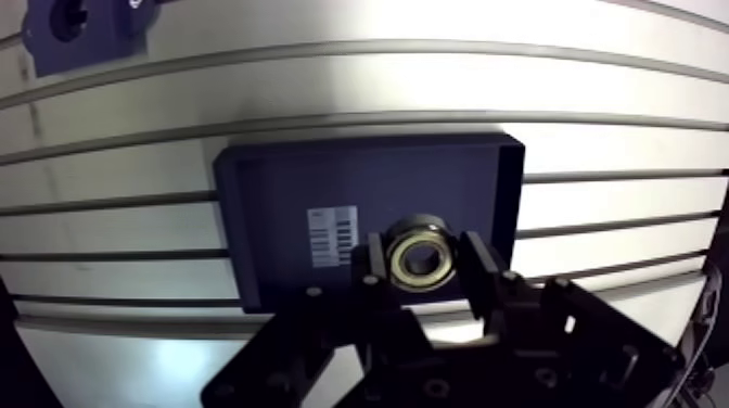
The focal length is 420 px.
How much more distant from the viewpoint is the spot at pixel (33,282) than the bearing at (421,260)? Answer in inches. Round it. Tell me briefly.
6 inches behind.
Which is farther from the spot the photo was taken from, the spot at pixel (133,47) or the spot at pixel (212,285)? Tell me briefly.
Looks like the spot at pixel (212,285).
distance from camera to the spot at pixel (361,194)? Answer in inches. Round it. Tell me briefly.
12 inches, roughly.
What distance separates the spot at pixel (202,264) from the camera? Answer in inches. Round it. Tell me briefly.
Depth: 13 inches.
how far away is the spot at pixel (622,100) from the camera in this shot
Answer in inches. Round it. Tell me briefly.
Looks like 11 inches.
